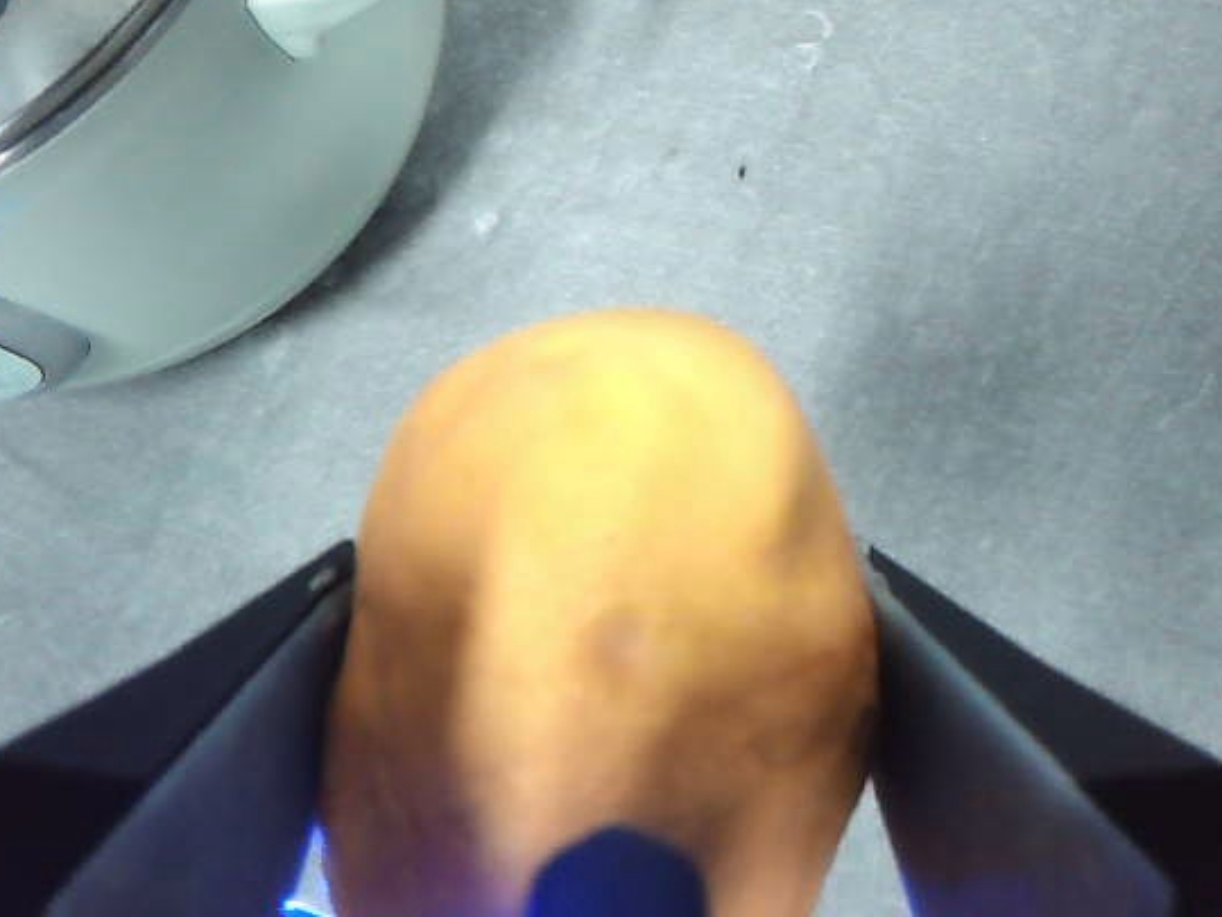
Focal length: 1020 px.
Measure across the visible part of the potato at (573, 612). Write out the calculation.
Actual size ≈ 5.4 cm
Edges: (354, 612), (872, 612)
Size in the image = 872 - 354 = 518 px
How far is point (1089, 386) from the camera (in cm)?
30.4
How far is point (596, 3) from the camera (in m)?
0.36
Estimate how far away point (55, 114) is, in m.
0.21
